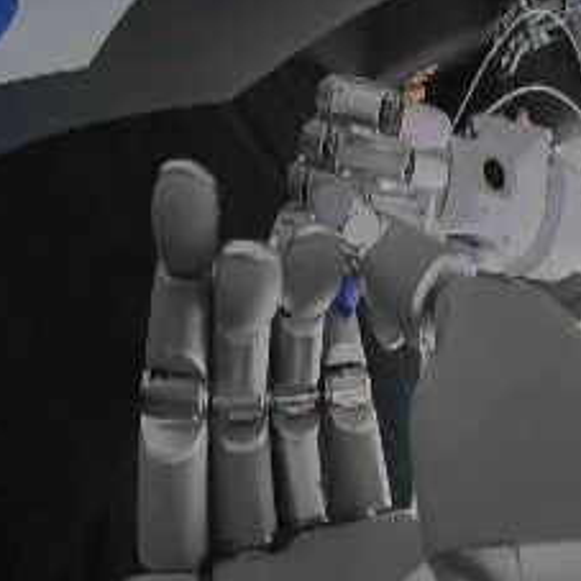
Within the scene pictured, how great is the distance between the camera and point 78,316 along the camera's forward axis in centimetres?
64.7

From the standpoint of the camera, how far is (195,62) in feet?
1.555

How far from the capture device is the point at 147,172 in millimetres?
892

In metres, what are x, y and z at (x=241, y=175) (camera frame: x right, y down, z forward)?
(-0.185, -0.333, 1.258)

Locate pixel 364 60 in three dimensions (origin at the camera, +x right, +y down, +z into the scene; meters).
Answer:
(0.246, -0.706, 1.194)

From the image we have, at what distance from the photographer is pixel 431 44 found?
1093 mm

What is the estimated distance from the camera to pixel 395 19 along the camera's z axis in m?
1.117

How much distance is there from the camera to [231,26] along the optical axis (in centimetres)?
42.8

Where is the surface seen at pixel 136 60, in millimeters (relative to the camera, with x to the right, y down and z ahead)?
(-190, -211, 367)

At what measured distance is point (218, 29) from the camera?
415 mm

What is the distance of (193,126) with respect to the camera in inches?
43.12

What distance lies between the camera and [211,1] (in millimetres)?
342
